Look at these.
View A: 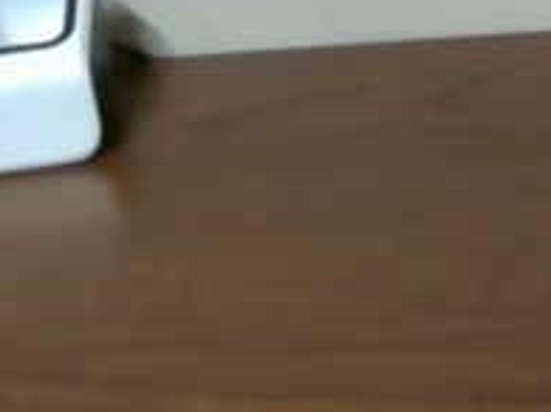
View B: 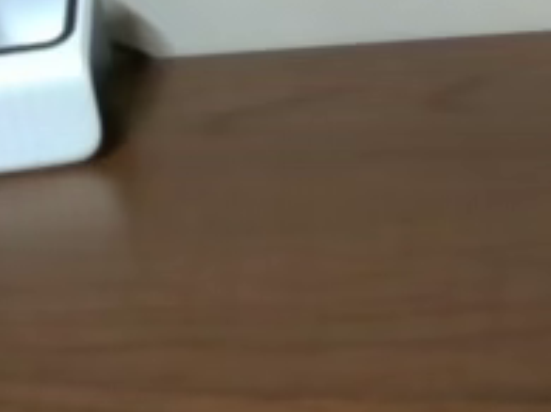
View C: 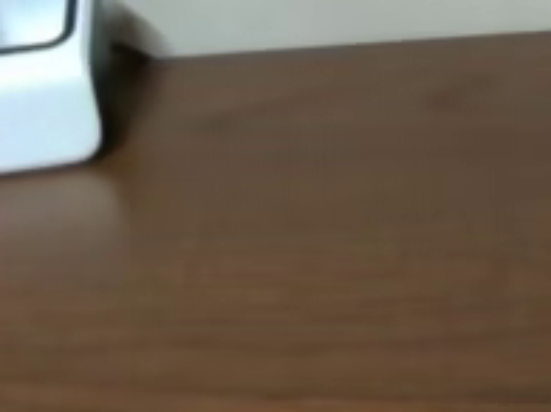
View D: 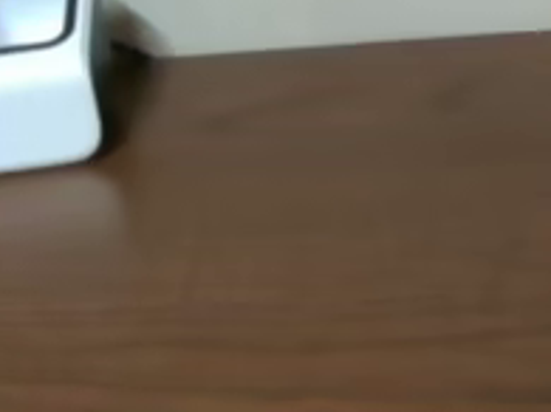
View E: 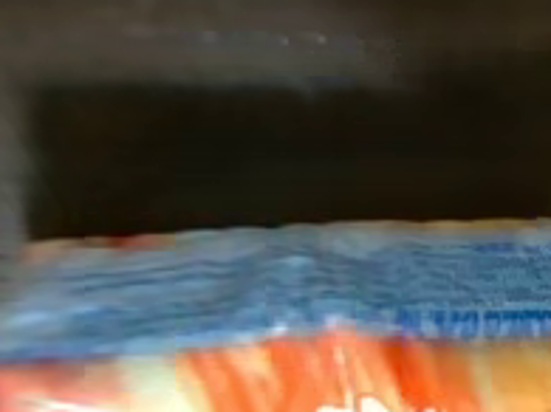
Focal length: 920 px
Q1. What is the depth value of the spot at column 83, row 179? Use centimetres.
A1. Approximately 11.5 cm.

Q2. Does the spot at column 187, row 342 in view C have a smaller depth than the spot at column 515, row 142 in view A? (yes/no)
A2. Yes.

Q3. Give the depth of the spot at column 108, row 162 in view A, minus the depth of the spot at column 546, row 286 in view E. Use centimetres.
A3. 41.3 cm.

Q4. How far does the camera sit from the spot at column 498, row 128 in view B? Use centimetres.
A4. Approximately 47.9 cm.

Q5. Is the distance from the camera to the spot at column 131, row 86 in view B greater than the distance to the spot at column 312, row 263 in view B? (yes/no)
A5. Yes.

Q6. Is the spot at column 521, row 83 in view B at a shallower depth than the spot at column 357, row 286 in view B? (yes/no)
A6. No.

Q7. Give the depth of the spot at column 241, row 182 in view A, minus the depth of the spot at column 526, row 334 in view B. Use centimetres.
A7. 12.8 cm.

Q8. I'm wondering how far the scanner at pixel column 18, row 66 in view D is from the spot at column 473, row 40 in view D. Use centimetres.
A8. Approximately 27.9 cm.

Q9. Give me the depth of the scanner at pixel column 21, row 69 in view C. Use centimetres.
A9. Approximately 48.5 cm.

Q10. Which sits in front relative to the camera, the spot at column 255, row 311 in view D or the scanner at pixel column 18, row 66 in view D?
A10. The spot at column 255, row 311 in view D.

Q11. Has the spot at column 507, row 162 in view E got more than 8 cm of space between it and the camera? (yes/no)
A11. Yes.

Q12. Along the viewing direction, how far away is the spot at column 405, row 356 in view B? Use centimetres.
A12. Approximately 34.5 cm.

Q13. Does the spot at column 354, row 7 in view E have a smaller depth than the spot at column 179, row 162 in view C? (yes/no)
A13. Yes.

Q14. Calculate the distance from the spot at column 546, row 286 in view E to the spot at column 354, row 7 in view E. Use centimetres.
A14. Approximately 3.9 cm.

